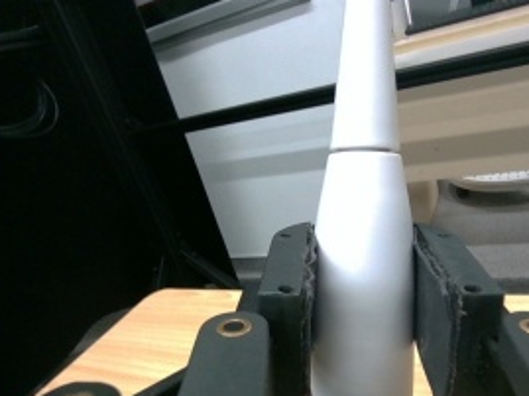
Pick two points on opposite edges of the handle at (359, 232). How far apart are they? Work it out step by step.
Actual size ≈ 2.2 cm
Endpoints: (315, 232), (411, 232)
Size in the image = 411 - 315 = 96 px
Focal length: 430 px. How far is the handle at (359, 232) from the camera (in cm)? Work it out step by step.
Distance = focal length × actual size / size in the image = 430 × 2.2 / 96 = 9.9 cm
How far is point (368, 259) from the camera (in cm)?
9.3
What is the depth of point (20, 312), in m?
1.133
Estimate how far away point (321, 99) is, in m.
0.975
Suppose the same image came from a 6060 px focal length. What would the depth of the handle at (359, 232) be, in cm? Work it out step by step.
Distance = focal length × actual size / size in the image = 6060 × 2.2 / 96 = 138.9 cm
